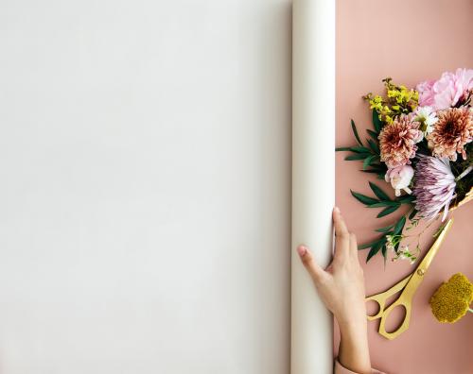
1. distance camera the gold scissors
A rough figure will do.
approx. 85 cm
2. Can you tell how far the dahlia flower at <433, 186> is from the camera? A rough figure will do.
approx. 79 cm
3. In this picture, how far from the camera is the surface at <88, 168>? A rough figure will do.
approx. 87 cm
